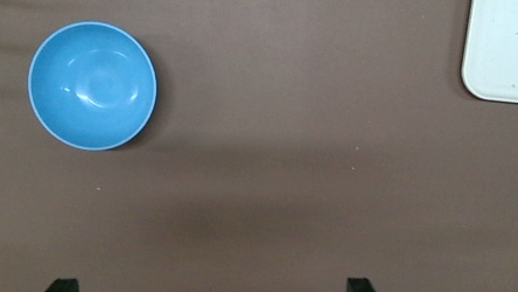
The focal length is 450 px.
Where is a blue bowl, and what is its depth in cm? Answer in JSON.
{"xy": [92, 77], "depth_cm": 50.8}
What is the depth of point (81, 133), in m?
0.494
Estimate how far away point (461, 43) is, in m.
0.520
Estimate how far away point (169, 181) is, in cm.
53.7
